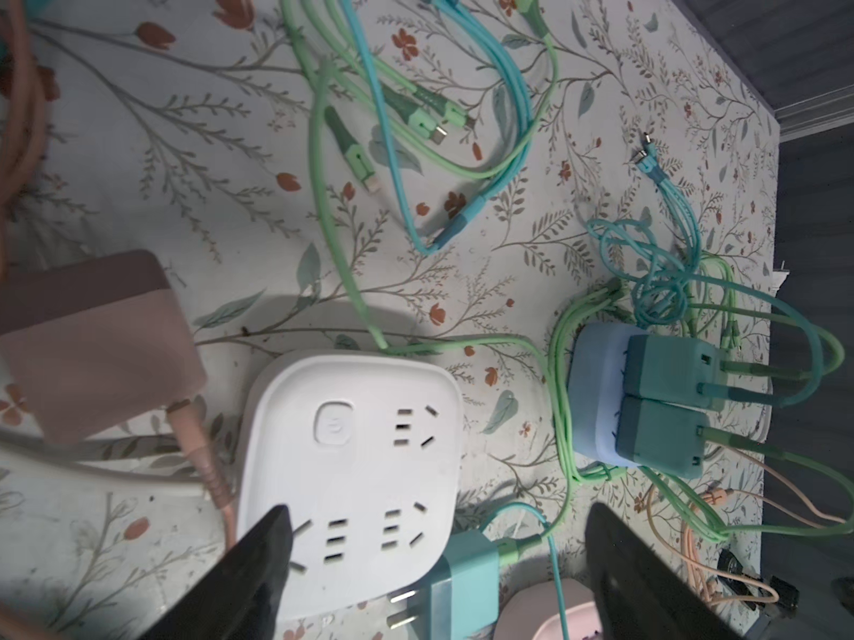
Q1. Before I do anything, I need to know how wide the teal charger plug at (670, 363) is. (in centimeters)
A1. Around 4.1 centimeters

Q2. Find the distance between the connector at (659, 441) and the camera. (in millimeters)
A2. Around 235 millimeters

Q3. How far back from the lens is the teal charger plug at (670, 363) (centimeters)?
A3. Around 23.8 centimeters

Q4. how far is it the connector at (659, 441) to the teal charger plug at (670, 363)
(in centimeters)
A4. Around 4.8 centimeters

